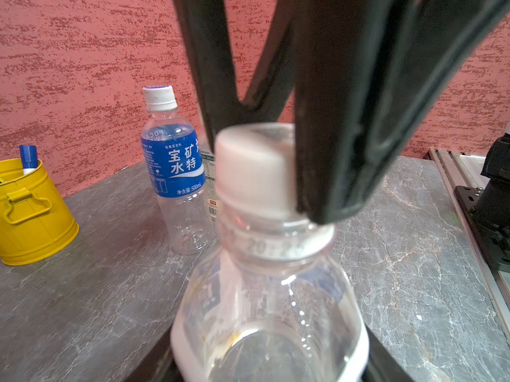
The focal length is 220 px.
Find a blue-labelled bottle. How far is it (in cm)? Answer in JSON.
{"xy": [175, 165], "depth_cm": 24.5}
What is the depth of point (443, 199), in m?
0.417
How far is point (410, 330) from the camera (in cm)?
22.6
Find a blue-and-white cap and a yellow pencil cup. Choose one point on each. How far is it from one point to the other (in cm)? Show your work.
Blue-and-white cap: at (159, 97), depth ≈ 22.6 cm
Yellow pencil cup: at (19, 212), depth ≈ 27.7 cm
Gap across the image ≈ 23.8 cm
Depth gap = 27.7 - 22.6 = 5.1 cm
Distance = √(gap across the image² + depth gap²) = √(23.8² + 5.1²) = 24.3 cm
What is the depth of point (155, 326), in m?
0.233
